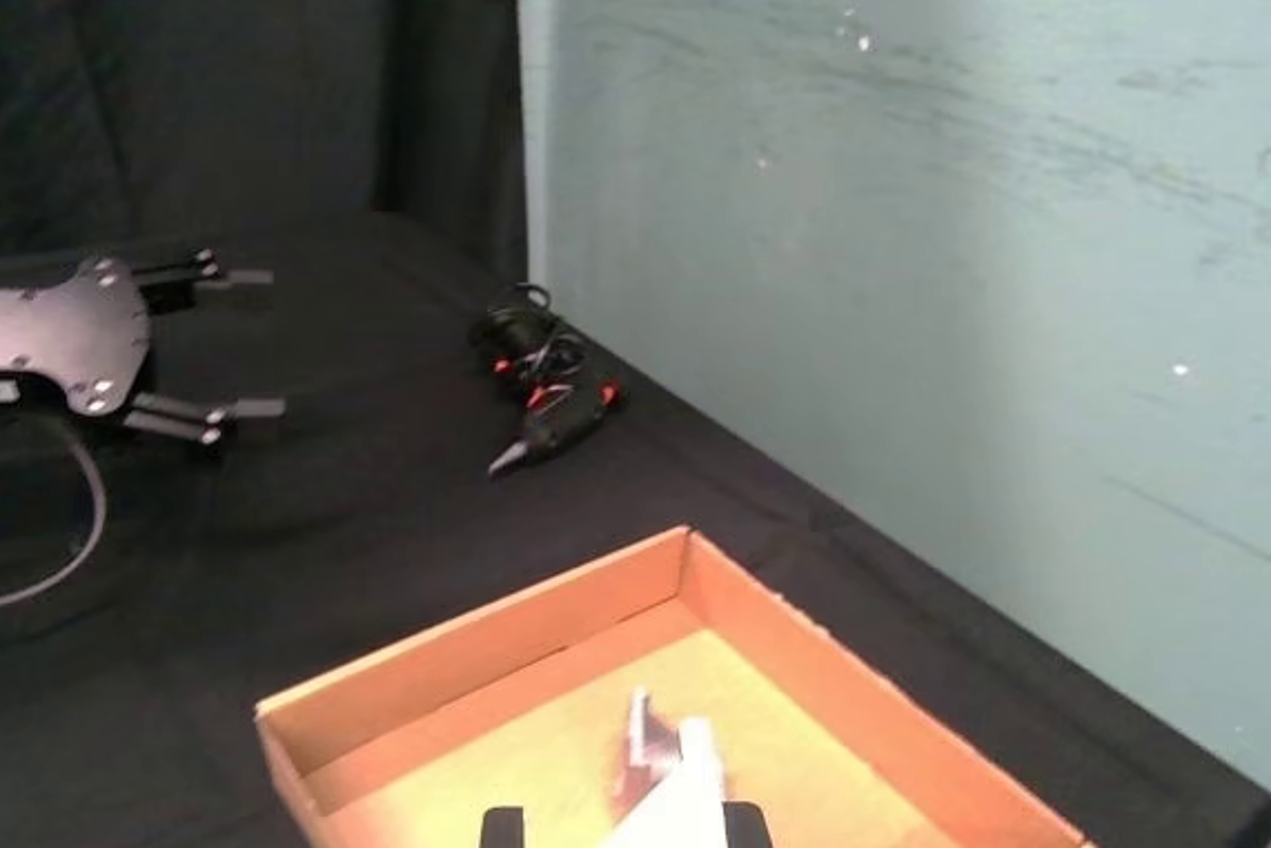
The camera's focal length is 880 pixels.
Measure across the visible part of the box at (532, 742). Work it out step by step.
Real size ≈ 26.5 cm
Edge pixels: (259, 711), (1039, 801)
Size in pixels = √((1039 - 259)² + (801 - 711)²) = 785 px
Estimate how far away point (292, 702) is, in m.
0.304
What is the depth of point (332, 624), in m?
0.389
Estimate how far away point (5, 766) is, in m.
0.319
